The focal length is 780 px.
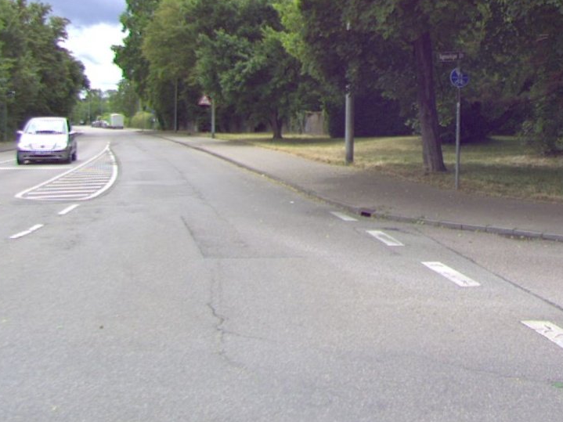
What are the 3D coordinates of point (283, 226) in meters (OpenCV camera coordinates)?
(0.06, 0.23, 12.25)

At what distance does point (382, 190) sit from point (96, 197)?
5.99m

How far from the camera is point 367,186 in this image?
18.1 metres

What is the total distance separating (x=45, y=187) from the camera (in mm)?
18688

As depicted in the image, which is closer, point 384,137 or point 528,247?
point 528,247

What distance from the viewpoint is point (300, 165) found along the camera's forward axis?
2551 centimetres

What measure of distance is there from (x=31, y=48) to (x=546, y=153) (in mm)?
48106

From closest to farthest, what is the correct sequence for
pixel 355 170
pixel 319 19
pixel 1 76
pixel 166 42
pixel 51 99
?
pixel 319 19, pixel 355 170, pixel 1 76, pixel 166 42, pixel 51 99

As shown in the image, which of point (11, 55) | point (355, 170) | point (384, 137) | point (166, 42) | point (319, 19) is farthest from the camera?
point (166, 42)

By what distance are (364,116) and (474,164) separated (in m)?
24.3

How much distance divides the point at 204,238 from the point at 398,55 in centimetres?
969

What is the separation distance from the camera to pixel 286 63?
41465 mm

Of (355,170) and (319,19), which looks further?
(355,170)

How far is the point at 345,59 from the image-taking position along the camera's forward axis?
20.4 m

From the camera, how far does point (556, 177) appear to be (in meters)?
17.7

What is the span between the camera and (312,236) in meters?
11.1

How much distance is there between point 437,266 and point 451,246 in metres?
1.84

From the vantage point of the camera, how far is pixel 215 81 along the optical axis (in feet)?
157

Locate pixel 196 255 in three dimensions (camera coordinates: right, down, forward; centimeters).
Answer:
(-96, 49, 945)

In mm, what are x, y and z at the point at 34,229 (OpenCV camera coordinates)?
(-3442, 222, 11736)

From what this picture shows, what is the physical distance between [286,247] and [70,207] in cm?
578

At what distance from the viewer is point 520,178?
17.2m

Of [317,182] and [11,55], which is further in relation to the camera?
[11,55]
